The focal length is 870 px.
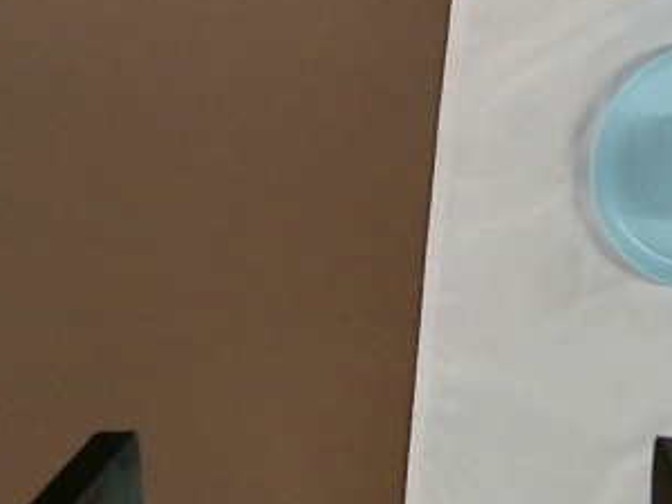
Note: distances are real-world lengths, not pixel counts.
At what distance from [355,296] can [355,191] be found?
0.082 m

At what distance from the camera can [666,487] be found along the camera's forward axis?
137 millimetres

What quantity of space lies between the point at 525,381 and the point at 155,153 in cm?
32.9

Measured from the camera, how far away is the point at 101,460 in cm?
14.7

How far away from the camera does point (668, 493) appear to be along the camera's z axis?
0.136 metres

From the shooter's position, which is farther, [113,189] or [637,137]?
[113,189]

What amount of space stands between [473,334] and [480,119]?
166 mm

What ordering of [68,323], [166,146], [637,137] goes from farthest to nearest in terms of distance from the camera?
[68,323]
[166,146]
[637,137]

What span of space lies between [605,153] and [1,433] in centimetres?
52.0

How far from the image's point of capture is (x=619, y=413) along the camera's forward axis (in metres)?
0.670

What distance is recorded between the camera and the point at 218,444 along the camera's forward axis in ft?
2.362

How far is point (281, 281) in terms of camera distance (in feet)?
2.218

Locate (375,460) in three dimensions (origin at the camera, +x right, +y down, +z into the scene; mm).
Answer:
(33, 163, 707)

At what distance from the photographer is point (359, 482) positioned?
714 millimetres

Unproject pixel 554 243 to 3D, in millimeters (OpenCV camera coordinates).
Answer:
(164, -7, 639)

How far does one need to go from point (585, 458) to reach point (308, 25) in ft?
1.298

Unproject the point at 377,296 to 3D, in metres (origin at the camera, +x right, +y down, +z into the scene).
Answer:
(0.033, 0.033, 0.669)

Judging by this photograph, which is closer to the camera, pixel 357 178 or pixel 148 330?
pixel 357 178

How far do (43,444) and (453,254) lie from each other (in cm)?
36.0

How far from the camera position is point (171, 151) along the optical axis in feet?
2.164

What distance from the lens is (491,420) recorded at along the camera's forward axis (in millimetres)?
685

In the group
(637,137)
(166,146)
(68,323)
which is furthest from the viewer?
(68,323)

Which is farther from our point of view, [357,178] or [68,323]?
[68,323]
